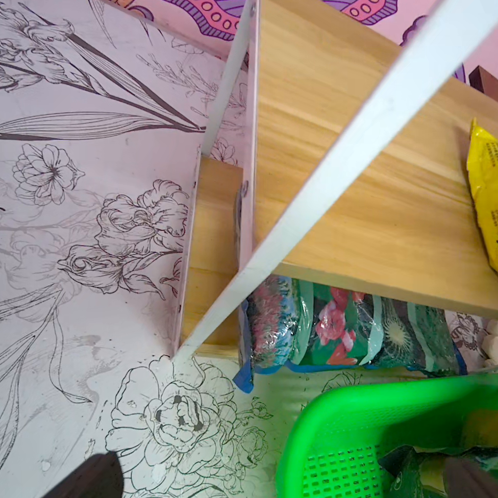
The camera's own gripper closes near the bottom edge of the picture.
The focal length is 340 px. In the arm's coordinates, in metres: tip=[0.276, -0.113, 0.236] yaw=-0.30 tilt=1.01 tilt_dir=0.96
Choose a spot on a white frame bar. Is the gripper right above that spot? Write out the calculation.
White frame bar: pixel (477, 2)
Where the gripper would land: (160, 470)
Offset right in the picture ≈ -0.003 m
Offset up in the picture ≈ 0.067 m
Picture right, in the arm's axes = (cos(yaw), sin(yaw)) = (cos(-0.30), sin(-0.30)) = (0.955, -0.296)
Picture up, in the arm's axes = (-sin(yaw), cos(yaw)) = (0.296, 0.955)
Move = offset right × picture right + offset up × picture up = -0.003 × (0.955, -0.296) + 0.067 × (0.296, 0.955) = (0.017, 0.065) m
Target = tip + move = (0.276, -0.113) + (0.017, 0.065) = (0.293, -0.048) m
Length of the move = √(0.017² + 0.065²) = 0.067 m
Lined up (within 0.02 m)? 0.067 ≥ 0.02, so no
